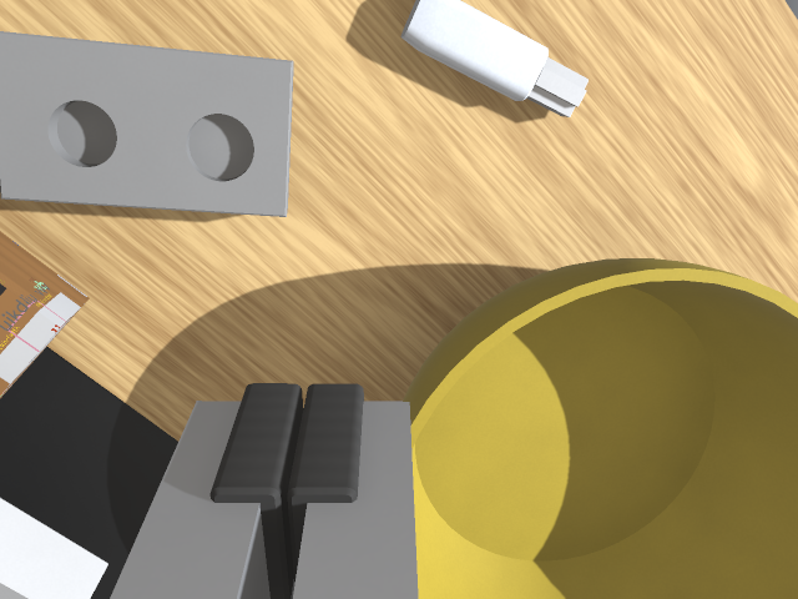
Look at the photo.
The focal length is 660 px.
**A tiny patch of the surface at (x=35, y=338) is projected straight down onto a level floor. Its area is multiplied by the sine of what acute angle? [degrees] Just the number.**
90

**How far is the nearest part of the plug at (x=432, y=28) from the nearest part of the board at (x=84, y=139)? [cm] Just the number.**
3

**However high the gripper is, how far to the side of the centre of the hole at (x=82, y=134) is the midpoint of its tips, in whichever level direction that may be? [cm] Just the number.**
6

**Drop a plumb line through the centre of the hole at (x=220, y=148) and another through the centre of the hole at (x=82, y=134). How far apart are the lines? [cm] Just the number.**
3

